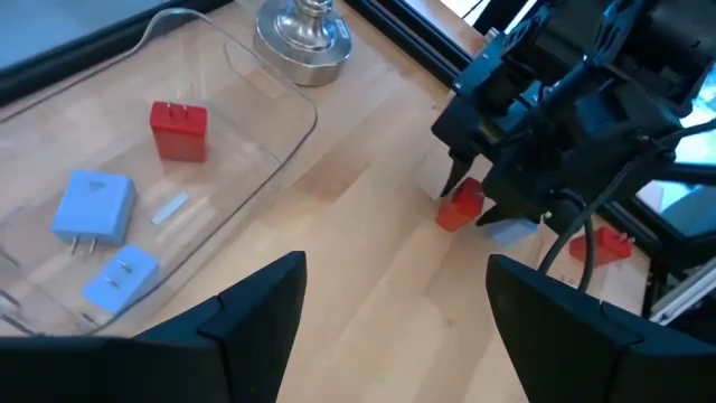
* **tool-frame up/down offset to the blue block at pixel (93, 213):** 5 cm down
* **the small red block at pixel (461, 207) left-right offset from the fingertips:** 10 cm to the right
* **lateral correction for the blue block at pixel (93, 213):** left
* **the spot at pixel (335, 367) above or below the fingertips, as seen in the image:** below
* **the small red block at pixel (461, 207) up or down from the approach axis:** down
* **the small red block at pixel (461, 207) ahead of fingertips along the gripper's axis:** 29 cm
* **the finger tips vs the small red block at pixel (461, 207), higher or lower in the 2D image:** lower
